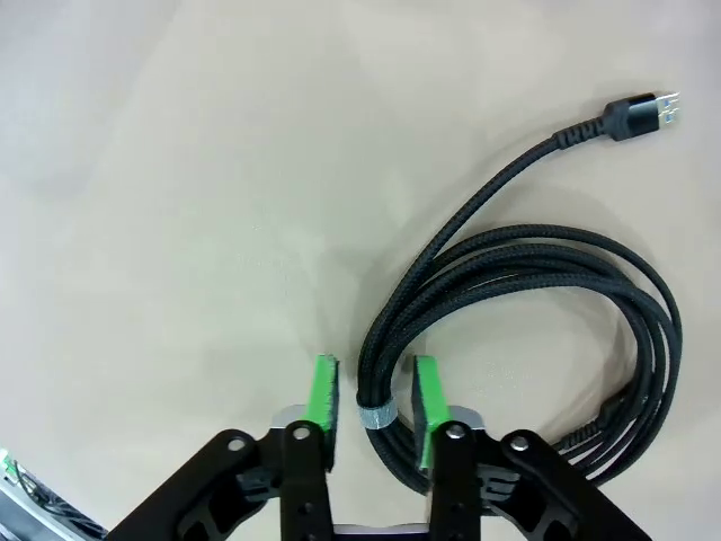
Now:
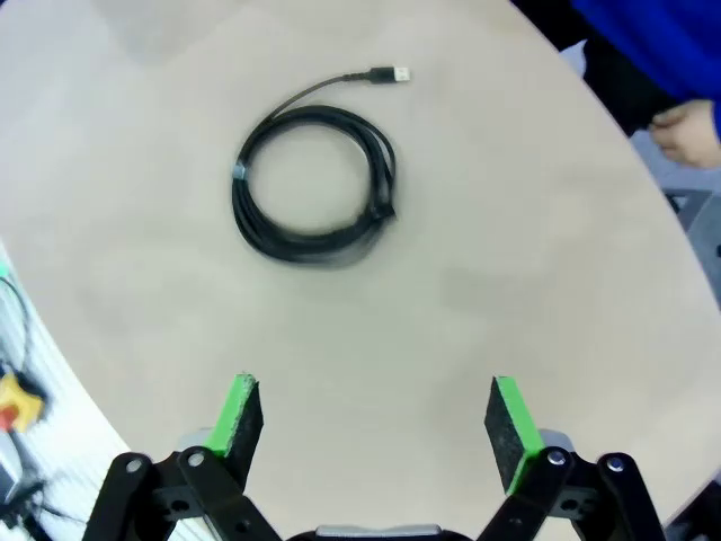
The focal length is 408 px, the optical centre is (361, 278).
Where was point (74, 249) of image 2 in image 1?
[132, 496]
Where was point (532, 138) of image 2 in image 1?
out of view
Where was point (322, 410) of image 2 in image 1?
out of view
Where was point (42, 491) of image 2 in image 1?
out of view
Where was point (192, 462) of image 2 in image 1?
on the gripper
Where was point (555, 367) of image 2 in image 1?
out of view
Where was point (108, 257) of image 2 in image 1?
hidden
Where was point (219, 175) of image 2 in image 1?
hidden
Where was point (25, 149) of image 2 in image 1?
out of view
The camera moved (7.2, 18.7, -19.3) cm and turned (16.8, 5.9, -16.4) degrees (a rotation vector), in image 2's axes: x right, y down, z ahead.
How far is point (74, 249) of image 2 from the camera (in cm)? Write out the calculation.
Match in image 1: (132, 496)
Lens distortion: too large to triangulate
Depth by eye ≈ 35.5 cm
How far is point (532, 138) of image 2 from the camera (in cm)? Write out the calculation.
Match in image 1: out of view, so can't triangulate
Depth by eye ≈ 32.2 cm
